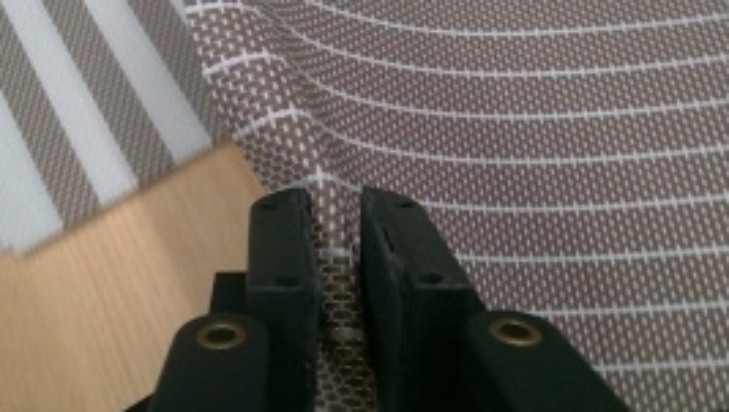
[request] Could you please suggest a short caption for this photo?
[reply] Gripper pinching striped woven fabric
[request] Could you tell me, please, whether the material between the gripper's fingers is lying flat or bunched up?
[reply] It is bunched up into a raised fold between the fingers.
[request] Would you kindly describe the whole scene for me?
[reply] A black two-fingered gripper is holding a raised fold of brownish-grey woven material with thin white lines. To the left, another piece with broad grey and white stripes lies on a light wood-look surface.
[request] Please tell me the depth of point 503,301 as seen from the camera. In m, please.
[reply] 0.128m.
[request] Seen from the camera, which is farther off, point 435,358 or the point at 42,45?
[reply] The point at 42,45.
